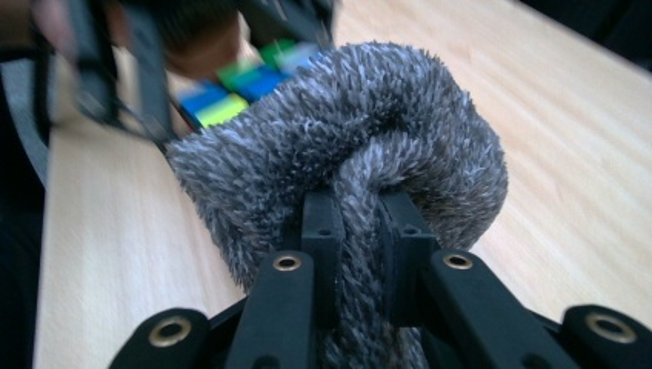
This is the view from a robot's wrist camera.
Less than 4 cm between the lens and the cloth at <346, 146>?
No.
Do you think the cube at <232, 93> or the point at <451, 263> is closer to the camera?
The point at <451, 263>.
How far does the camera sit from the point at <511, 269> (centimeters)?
21.4 cm.
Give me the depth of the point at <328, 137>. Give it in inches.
3.5 in.
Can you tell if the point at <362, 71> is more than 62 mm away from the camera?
Yes.
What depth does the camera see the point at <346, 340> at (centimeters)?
8.0 cm.
